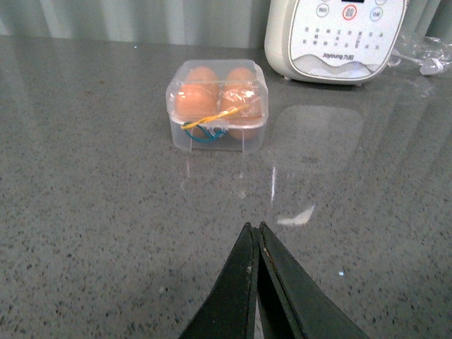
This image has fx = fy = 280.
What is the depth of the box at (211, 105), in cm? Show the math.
Actual span ~ 9.7 cm
Endpoints: (167, 105), (268, 105)
Apparent span = 268 - 167 = 101 px
Depth = focal length * actual span / apparent span = 280 * 9.7 / 101 = 26.9 cm
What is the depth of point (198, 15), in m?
0.641
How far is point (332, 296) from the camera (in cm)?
16.5
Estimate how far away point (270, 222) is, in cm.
21.1
